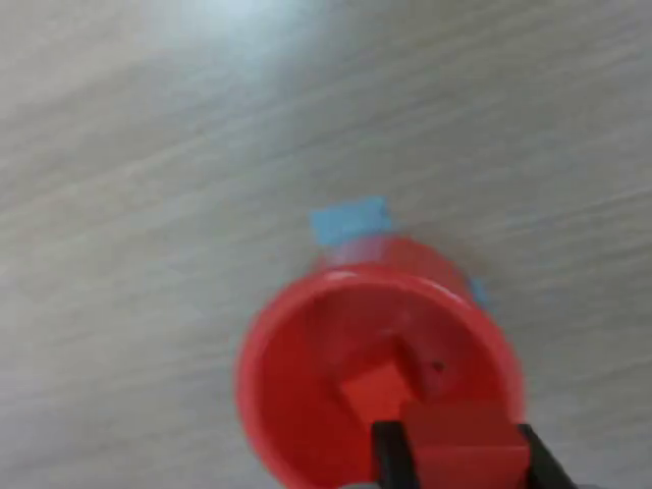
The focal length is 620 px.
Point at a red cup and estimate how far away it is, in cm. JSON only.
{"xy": [383, 330], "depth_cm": 27.4}
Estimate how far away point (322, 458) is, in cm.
23.8
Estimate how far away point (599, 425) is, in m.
0.278
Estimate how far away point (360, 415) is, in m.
0.259
